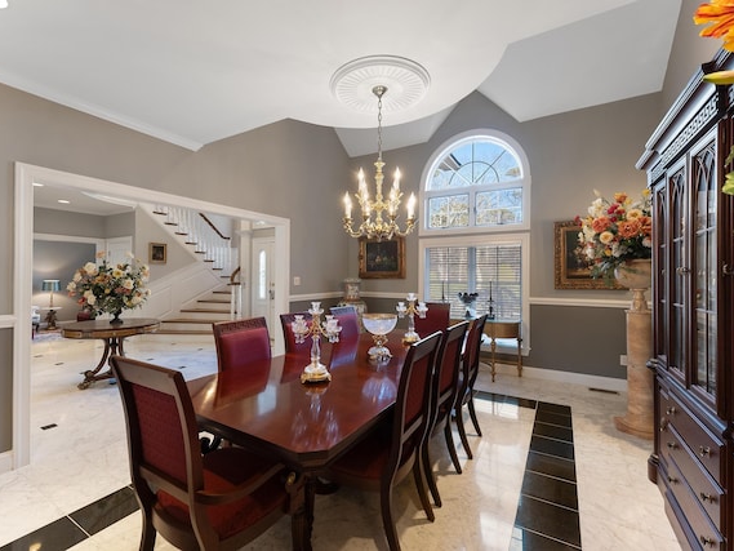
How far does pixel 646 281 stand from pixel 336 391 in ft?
8.89

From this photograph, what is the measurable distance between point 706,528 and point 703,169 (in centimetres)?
144

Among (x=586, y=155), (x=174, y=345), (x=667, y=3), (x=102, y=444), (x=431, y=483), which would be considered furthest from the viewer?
(x=174, y=345)

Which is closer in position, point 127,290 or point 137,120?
point 137,120

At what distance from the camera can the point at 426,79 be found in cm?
233

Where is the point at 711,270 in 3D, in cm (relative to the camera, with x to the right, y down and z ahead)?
(137, -2, 142)

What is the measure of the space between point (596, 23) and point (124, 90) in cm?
415

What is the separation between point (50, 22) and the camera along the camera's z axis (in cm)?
160

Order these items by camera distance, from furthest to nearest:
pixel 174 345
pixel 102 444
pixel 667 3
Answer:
pixel 174 345 → pixel 667 3 → pixel 102 444

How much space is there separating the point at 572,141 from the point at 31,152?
5194 millimetres

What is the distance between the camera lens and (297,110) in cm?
258

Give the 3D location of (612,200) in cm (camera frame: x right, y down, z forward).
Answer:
(280, -85, 406)

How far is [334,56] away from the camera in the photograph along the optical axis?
2.03m

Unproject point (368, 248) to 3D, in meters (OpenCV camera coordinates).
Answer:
(0.01, -0.44, 5.66)

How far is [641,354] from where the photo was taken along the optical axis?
296cm

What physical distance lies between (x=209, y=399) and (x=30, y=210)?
1.95 metres

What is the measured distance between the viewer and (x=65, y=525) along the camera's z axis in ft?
5.71

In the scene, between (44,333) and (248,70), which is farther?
(44,333)

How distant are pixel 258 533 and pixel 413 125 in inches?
194

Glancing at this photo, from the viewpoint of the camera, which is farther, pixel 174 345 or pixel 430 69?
pixel 174 345

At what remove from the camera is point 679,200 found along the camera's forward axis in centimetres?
182

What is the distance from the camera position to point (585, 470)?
7.76 feet

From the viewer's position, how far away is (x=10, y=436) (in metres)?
2.21
